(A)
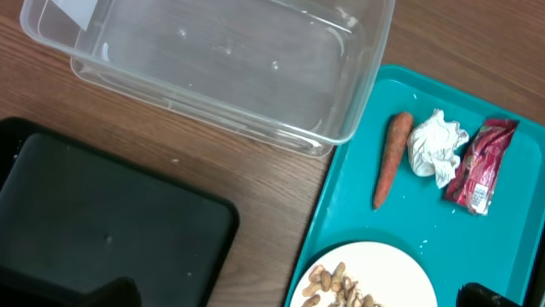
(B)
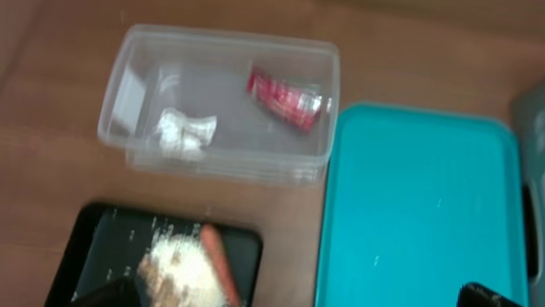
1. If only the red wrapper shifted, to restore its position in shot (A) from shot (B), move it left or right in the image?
right
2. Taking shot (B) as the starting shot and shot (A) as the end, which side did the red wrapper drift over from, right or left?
left
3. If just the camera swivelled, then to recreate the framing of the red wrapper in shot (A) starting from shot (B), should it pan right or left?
left
